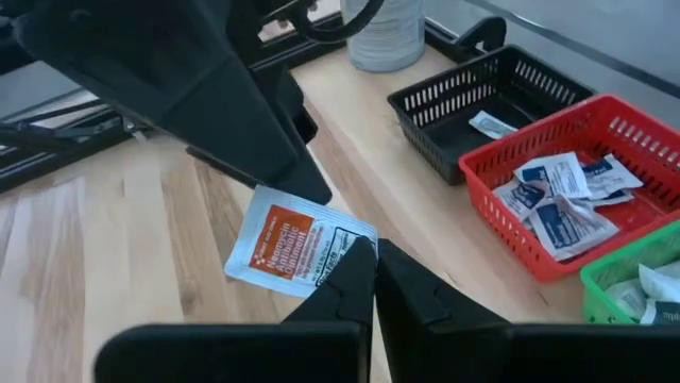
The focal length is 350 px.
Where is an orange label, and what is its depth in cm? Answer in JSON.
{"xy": [274, 260], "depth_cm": 10.9}
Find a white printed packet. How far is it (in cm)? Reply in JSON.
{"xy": [610, 179], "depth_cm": 29.1}
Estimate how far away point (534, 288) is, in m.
0.260
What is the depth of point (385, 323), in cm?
8.6
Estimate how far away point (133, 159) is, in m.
0.449
